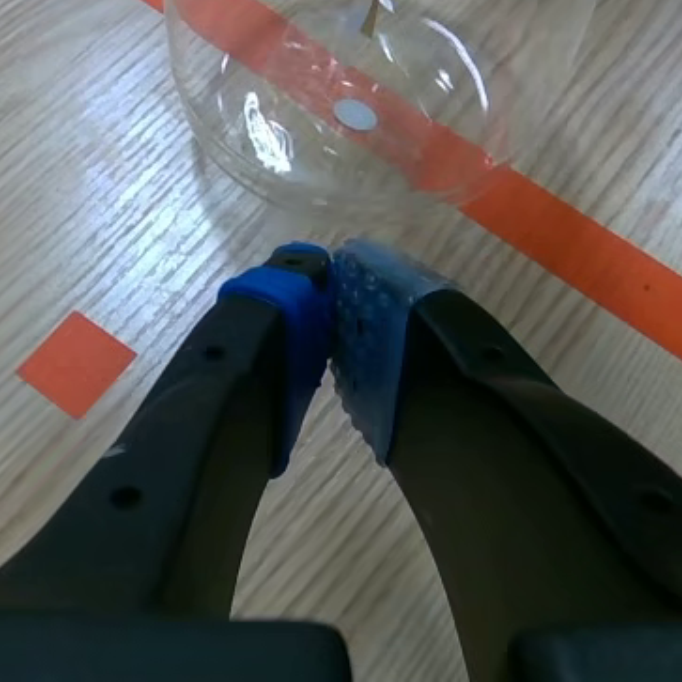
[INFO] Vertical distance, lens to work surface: 16.4 cm
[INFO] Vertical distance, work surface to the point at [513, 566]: 6.0 cm
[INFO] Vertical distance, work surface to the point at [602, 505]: 8.2 cm
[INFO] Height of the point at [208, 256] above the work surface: 0.0 cm
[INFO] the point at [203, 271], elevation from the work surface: 0.0 cm
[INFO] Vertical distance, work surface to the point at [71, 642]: 10.5 cm
